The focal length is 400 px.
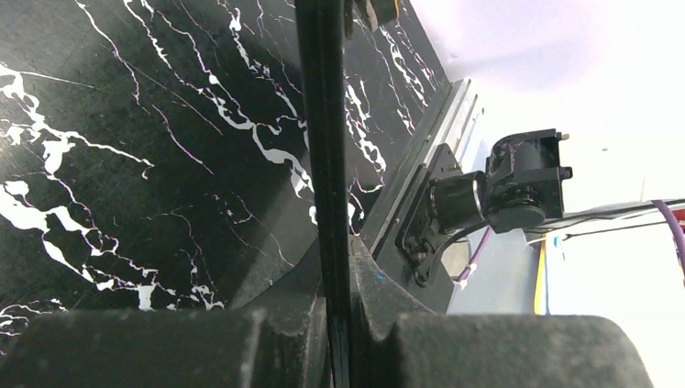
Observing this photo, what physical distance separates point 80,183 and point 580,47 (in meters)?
0.64

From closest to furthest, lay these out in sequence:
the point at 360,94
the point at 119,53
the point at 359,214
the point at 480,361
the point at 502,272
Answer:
1. the point at 480,361
2. the point at 119,53
3. the point at 359,214
4. the point at 360,94
5. the point at 502,272

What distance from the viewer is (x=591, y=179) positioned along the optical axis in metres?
0.36

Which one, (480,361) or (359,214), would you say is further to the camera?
(359,214)

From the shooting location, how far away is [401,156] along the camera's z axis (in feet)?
1.48

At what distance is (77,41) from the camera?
0.21 m

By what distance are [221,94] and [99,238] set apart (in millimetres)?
126

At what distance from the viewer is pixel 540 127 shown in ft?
2.24

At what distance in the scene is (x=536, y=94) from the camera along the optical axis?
0.64 metres

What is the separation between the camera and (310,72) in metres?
0.05

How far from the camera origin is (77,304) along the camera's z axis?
0.611ft

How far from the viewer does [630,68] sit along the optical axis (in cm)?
56.5

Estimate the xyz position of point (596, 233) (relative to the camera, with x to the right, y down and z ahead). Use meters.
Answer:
(1.898, 0.294, 2.919)

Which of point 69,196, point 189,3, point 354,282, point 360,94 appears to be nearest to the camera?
point 354,282

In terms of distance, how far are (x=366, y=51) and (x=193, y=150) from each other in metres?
0.26

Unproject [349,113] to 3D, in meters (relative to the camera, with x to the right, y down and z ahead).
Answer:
(0.007, -0.079, 0.390)

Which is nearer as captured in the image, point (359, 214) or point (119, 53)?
point (119, 53)

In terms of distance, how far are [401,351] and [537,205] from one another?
1.244ft

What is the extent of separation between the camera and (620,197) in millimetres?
349

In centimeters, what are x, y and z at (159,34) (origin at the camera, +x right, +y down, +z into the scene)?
(-11.5, -10.1, 24.9)

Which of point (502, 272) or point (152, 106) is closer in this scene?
point (152, 106)

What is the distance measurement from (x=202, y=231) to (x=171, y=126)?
0.221 feet

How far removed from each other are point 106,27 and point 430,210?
34.2cm
